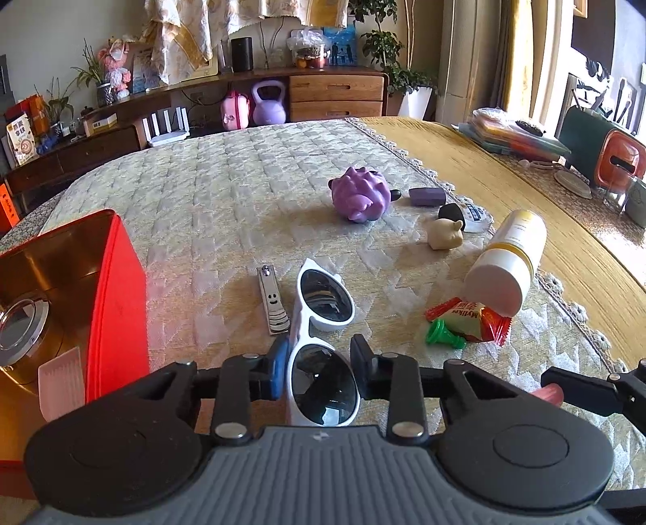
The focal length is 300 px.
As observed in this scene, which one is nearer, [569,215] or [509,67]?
[569,215]

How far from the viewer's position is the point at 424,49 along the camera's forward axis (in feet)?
4.43

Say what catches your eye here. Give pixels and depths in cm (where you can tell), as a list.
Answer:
- purple block (425, 197): 28.5 cm
- round metal tin (20, 327)
- red snack packet (478, 320): 16.1 cm
- purple spiky toy (361, 198): 23.6 cm
- red box (117, 299): 14.2 cm

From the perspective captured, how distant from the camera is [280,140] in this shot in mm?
433

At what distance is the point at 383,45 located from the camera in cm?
131.4

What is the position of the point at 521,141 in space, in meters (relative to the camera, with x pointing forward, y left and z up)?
(0.433, -0.375, 0.237)

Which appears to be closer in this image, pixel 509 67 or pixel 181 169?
pixel 181 169

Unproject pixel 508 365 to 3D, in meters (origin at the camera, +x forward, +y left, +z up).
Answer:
(0.159, -0.120, -0.061)

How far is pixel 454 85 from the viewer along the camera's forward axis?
1381 mm

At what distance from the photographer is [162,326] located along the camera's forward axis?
0.603ft

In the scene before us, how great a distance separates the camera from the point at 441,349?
0.562 ft

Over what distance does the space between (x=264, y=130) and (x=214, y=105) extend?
1.42 meters

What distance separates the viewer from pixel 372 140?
43.4cm

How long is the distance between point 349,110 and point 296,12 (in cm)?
63.9

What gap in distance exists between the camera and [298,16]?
1167mm

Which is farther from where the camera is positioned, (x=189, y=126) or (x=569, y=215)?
(x=189, y=126)

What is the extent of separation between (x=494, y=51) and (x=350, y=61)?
86.1 centimetres

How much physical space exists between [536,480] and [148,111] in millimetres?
1878
